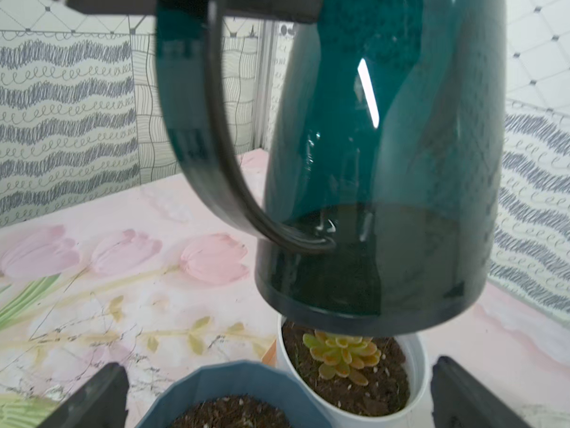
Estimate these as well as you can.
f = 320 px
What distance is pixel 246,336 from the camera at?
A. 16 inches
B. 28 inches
A
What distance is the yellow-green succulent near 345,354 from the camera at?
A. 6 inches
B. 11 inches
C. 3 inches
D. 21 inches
B
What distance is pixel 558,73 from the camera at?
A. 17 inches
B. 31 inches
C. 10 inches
A
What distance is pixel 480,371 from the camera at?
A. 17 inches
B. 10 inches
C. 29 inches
A
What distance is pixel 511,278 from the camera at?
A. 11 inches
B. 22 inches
B
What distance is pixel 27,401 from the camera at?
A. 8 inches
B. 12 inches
B
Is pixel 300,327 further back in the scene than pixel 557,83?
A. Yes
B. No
B
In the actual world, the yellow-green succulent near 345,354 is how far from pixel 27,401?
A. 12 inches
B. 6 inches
A
